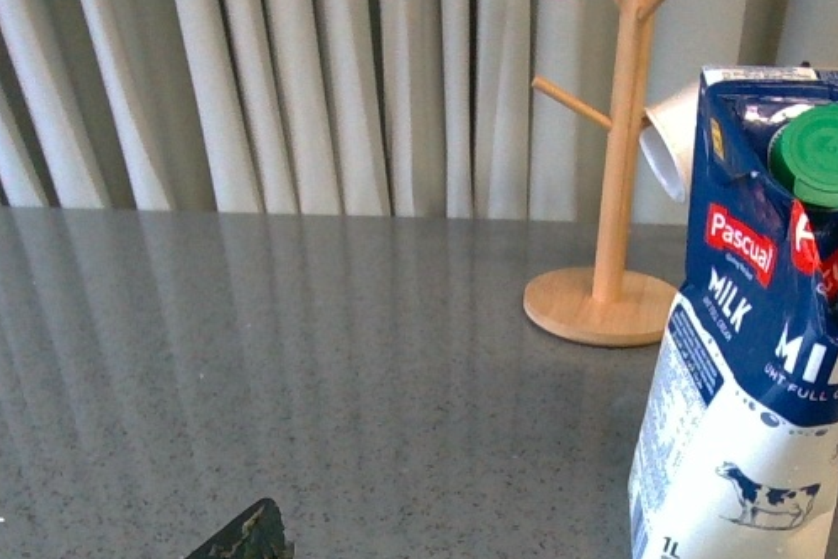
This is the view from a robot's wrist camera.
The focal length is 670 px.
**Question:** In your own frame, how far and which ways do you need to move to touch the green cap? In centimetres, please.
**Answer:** 9.1 centimetres right / 2.6 centimetres up / 12.8 centimetres forward

